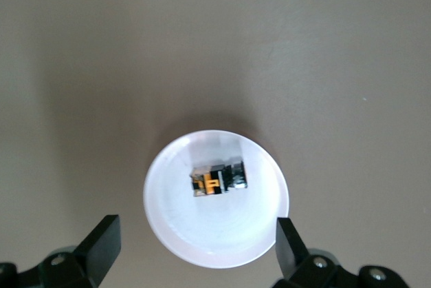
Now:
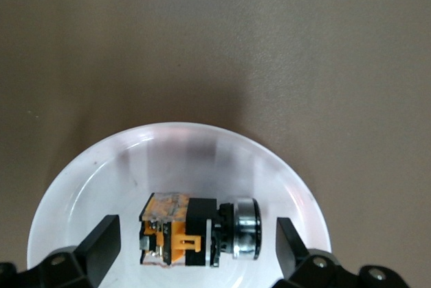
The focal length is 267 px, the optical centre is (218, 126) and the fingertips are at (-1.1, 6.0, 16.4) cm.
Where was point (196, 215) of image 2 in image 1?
[214, 170]
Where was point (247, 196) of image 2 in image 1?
[238, 160]
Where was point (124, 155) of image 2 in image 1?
[177, 152]
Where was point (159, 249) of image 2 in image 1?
[200, 188]
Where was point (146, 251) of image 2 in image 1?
[195, 190]
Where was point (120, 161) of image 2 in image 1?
[176, 155]
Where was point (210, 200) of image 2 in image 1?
[221, 165]
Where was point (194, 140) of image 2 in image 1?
[209, 138]
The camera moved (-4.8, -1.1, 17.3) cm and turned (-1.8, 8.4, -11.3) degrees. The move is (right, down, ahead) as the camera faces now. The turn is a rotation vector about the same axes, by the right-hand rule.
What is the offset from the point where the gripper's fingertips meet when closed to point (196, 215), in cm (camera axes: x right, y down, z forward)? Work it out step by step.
In image 1: (214, 170)
Lens distortion: small
Corrected for the turn = (214, 170) rotated by (1.8, -8.4, 11.3) degrees = (167, 157)
Parallax in y = 157 − 215 = -58 px
Pixels from centre = 157 − 126 = 31 px
Depth = (focal length × move down − pixels from centre × move ahead) / parallax = (267 × (-1.1) − 31 × 17.3) / (-58) = (-293.7 − 536.3) / (-58) = -830 / (-58) = 14.3 cm
Right of the camera = (x − centre x) × depth / focal length = (196 − 218) × 14.3 / 267 = -1.2 cm
Down from the camera = (y − centre y) × depth / focal length = (215 − 126) × 14.3 / 267 = 4.8 cm
Offset = (right, down, depth) − fingertips = (-1.2, 4.8, 14.3) − (-1.1, 6.0, 16.4) = (-0.1, -1.2, -2.1) cm
Is that point where the fingertips would close? maybe
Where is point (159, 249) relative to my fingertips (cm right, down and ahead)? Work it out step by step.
In image 1: (200, 188)
Lens distortion: small
Corrected for the turn = (200, 188) rotated by (1.8, -8.4, 11.3) degrees = (149, 172)
Parallax in y = 172 − 249 = -77 px
Pixels from centre = 172 − 126 = 46 px
Depth = (focal length × move down − pixels from centre × move ahead) / parallax = (267 × (-1.1) − 46 × 17.3) / (-77) = (-293.7 − 795.8) / (-77) = -1089.5 / (-77) = 14.1 cm
Right of the camera = (x − centre x) × depth / focal length = (159 − 218) × 14.1 / 267 = -3.1 cm
Down from the camera = (y − centre y) × depth / focal length = (249 − 126) × 14.1 / 267 = 6.5 cm
Offset = (right, down, depth) − fingertips = (-3.1, 6.5, 14.1) − (-1.1, 6.0, 16.4) = (-2.0, 0.5, -2.3) cm
Is that point where the fingertips would close? maybe
